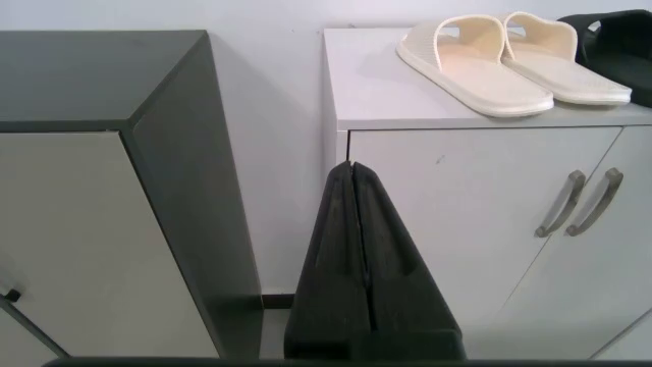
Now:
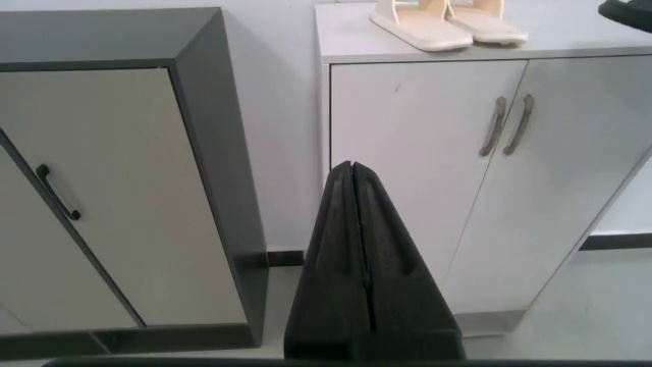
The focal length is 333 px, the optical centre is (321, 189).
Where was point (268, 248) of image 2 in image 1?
[263, 290]
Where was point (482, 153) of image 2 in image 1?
[540, 233]
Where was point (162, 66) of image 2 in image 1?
[112, 129]
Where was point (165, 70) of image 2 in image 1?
[116, 134]
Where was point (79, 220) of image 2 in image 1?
[21, 300]
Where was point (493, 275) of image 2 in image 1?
[529, 351]
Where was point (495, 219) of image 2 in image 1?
[542, 300]
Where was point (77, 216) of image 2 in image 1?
[17, 296]
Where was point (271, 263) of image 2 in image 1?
[267, 306]
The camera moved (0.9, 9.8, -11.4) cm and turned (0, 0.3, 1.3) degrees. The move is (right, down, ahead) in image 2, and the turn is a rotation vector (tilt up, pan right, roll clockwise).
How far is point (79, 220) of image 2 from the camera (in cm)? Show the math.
Same point in image 1: (21, 300)
Lens distortion: small
With the camera's turn undone = (21, 300) rotated by (0, -0.3, -1.3) degrees = (20, 307)
Shift in y = 307 − 220 = 87 px
Pixels from centre = 307 − 189 = 118 px
Depth = (focal length × move down − pixels from centre × move ahead) / shift = (333 × 9.8 − 118 × (-11.4)) / 87 = (3263.4 − (-1345.2)) / 87 = 4608.6 / 87 = 53.0 cm
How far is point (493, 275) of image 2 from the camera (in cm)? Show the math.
Same point in image 1: (529, 351)
Lens distortion: small
With the camera's turn undone = (529, 351) rotated by (0, -0.3, -1.3) degrees = (530, 346)
Shift in y = 346 − 275 = 71 px
Pixels from centre = 346 − 189 = 157 px
Depth = (focal length × move down − pixels from centre × move ahead) / shift = (333 × 9.8 − 157 × (-11.4)) / 71 = (3263.4 − (-1789.8)) / 71 = 5053.2 / 71 = 71.2 cm
